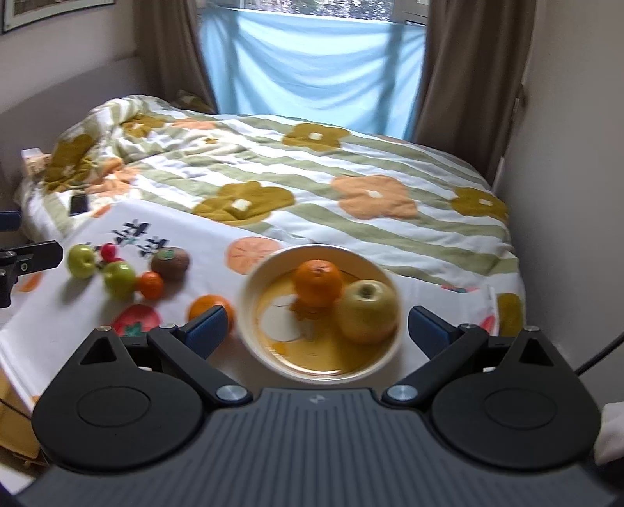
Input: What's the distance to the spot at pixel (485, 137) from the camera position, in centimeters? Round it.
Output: Roughly 121 centimeters.
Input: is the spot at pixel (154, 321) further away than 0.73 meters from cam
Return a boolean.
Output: False
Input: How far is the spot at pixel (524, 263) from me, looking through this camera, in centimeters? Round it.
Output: Roughly 88 centimeters.
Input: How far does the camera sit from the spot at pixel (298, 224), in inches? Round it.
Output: Roughly 30 inches.
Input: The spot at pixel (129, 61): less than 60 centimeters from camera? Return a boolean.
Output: False
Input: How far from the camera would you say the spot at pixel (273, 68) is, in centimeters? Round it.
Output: Roughly 144 centimeters.
